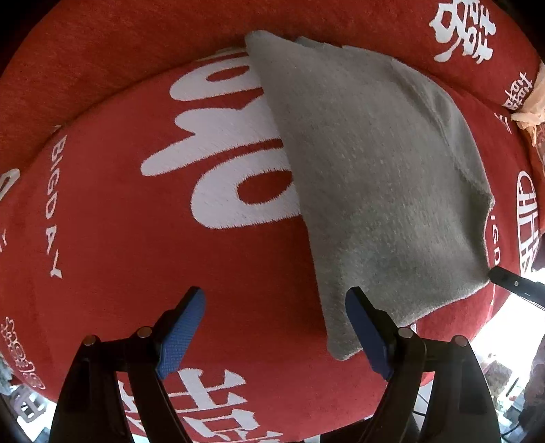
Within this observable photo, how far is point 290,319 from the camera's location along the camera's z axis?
6.51 inches

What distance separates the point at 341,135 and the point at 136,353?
0.20 metres

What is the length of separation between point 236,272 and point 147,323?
10.5 centimetres

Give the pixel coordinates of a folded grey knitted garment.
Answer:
(375, 175)

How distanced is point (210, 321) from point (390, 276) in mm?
155

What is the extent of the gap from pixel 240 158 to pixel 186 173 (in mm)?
50

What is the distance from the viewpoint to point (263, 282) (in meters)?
0.17

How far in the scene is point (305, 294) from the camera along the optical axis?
6.65 inches

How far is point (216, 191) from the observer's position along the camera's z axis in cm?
17.5

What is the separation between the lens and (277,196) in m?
0.18

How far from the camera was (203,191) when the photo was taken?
0.569 feet

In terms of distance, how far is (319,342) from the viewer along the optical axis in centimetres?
16.4

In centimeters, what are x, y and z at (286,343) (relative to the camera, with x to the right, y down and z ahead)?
(1.2, 10.6, 16.3)

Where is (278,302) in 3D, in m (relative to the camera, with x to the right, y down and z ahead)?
(0.005, 0.067, 0.166)

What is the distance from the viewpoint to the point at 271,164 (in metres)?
0.18
